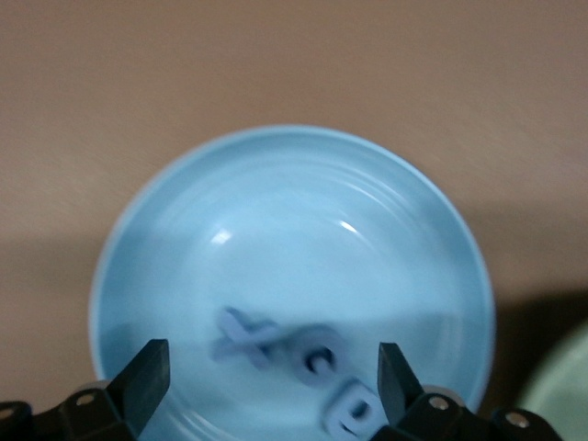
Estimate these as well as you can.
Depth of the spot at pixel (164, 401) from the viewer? Around 7.4 inches.
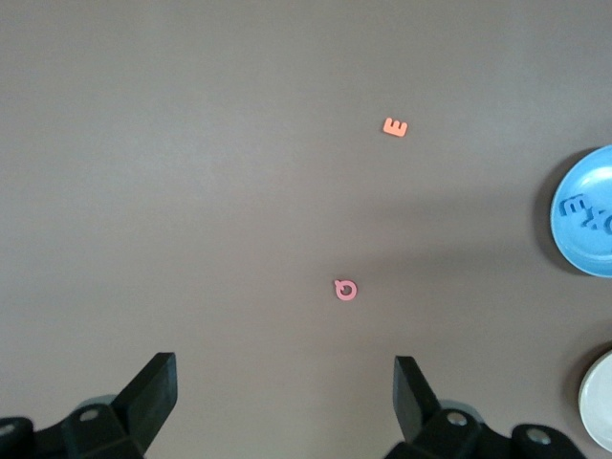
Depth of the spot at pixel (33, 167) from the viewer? Around 22.6 inches.
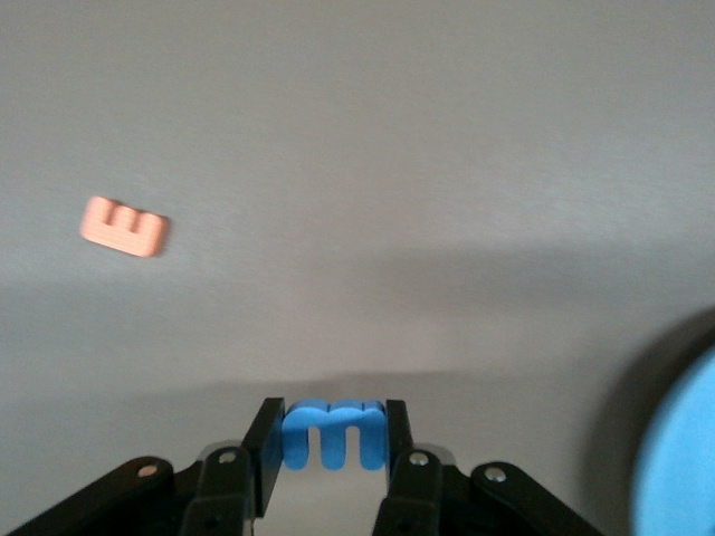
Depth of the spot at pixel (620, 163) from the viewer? Around 8.2 inches.
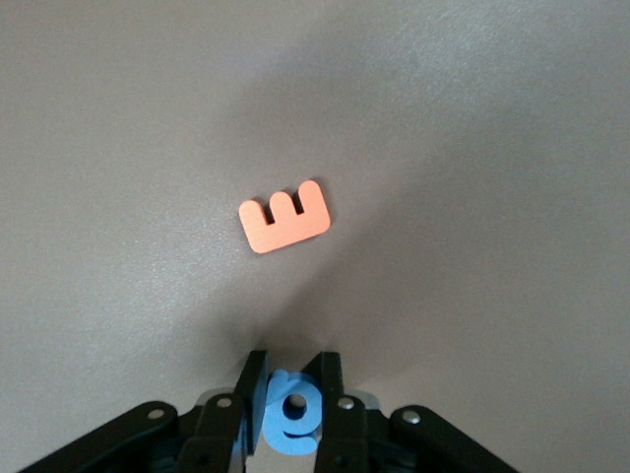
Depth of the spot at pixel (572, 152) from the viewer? Around 5.9 inches.
